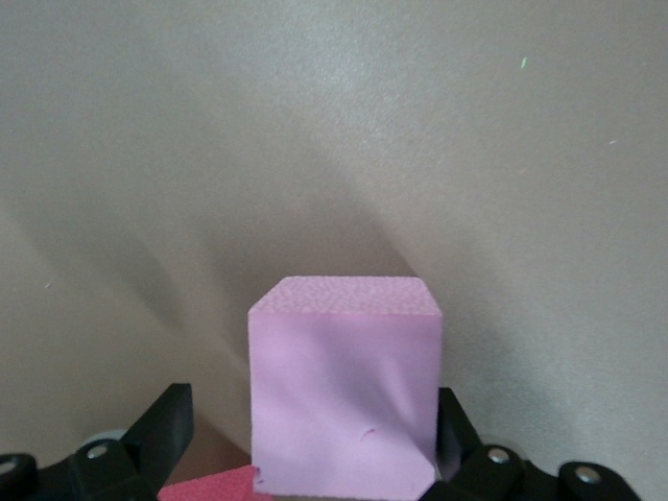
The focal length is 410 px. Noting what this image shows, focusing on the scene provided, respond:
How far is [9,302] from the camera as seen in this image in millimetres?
198

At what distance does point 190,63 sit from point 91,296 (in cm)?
11.9

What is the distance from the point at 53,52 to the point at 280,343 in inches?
6.63

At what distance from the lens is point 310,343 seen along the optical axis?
12.5 centimetres

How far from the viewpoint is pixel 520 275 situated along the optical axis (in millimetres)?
175

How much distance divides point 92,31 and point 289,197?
0.113 meters

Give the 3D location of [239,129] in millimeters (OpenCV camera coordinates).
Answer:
(-43, -55, 177)

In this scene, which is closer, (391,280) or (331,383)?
(331,383)

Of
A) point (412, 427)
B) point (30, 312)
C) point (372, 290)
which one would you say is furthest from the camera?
point (30, 312)

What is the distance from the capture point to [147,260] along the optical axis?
189mm

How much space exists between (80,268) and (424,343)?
0.545ft

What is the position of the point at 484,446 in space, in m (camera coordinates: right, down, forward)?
(0.041, 0.053, 0.111)

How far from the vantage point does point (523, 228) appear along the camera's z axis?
0.565ft

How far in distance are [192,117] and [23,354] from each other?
0.483 feet

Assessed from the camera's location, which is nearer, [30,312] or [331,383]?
[331,383]

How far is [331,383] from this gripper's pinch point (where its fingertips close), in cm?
4.5

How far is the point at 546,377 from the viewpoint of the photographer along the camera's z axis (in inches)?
7.12

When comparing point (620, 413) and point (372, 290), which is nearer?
point (372, 290)

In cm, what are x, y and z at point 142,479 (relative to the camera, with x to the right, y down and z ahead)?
(-4.3, 4.9, 8.8)

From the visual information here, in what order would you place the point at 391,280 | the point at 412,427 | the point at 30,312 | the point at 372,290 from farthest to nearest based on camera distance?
the point at 30,312
the point at 391,280
the point at 372,290
the point at 412,427

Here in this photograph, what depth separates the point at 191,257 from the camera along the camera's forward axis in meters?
0.187

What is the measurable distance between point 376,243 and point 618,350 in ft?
0.382

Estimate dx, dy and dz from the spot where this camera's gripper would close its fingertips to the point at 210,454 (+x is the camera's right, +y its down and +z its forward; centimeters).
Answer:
(-5.3, 3.8, 3.7)

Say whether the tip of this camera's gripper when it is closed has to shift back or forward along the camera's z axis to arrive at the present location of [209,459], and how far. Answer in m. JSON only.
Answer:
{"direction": "forward", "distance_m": 0.037}

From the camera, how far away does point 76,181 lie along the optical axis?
18.6 cm

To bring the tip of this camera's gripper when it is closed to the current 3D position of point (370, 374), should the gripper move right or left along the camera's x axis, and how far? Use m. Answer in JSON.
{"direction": "right", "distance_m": 0.020}

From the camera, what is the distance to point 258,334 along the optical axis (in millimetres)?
127
